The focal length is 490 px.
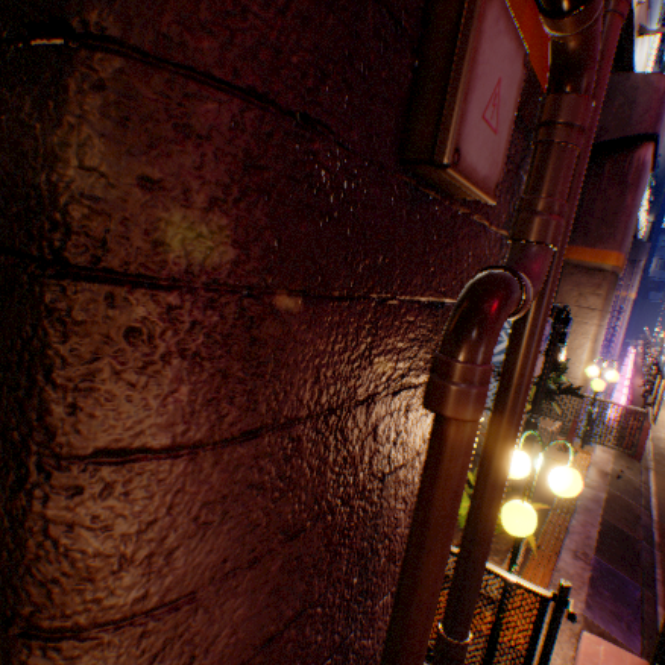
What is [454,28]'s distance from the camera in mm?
1496

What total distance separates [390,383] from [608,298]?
1306cm

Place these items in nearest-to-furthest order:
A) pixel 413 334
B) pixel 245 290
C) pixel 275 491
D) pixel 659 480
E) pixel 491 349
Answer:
pixel 245 290
pixel 275 491
pixel 491 349
pixel 413 334
pixel 659 480

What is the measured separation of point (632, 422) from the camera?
39.2ft

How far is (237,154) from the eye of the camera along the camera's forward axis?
1.05 metres

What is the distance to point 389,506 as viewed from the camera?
7.59 ft

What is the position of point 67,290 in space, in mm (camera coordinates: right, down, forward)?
(-515, -81, 959)

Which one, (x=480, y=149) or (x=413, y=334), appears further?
(x=413, y=334)

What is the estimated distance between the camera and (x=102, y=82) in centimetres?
90

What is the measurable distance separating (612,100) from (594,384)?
274 inches

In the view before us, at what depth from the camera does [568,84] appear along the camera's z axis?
236 cm

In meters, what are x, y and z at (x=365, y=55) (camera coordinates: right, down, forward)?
(0.09, -0.75, 1.32)

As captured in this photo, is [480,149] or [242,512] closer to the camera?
[242,512]

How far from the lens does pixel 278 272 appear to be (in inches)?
48.5

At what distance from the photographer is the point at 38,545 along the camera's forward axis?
3.43 feet

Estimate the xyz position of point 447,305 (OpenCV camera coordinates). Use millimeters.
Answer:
(555, -128, 2334)

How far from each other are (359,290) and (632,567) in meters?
7.71

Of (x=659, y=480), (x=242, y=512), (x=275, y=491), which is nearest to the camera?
(x=242, y=512)

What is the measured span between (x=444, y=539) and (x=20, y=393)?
1.68 m

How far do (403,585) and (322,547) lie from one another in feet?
1.80

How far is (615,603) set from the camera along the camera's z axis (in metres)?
5.93

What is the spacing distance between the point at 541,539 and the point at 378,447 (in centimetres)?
637

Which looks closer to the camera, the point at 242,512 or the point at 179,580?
the point at 179,580
